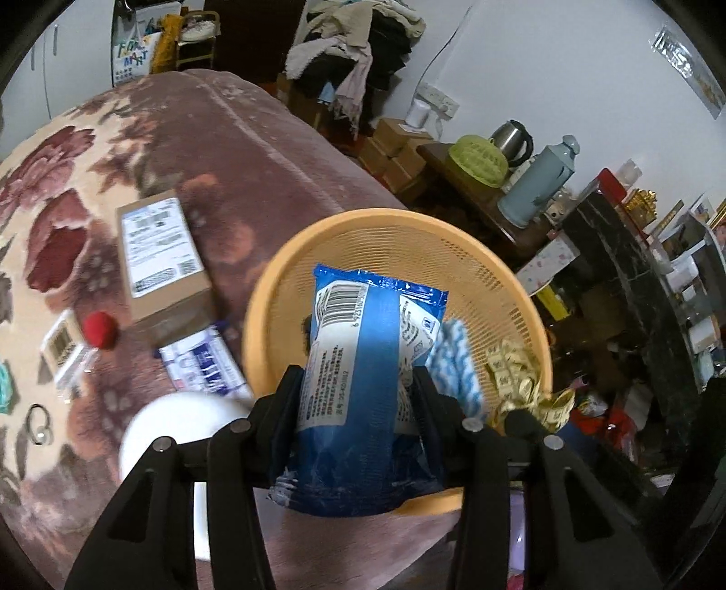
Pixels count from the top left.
> Give me the depth of the blue packet at (363, 363).
9.3cm.
> Depth to the orange basket at (282, 291), please.
22.0cm.
> What depth would a depth sensor at the camera report for pixel (318, 426)?
7.9cm.
> From where this photo was taken, how far away is pixel (602, 321)?
74.7cm.
> I want to know how far pixel (442, 382) is from the camera.
26.4cm.
> Say the depth of pixel (596, 388).
84.8cm.
> Distance of pixel (212, 521) from the lens?
3.9cm.
> How far from the camera would you say pixel (446, 500) is?
15.2cm.
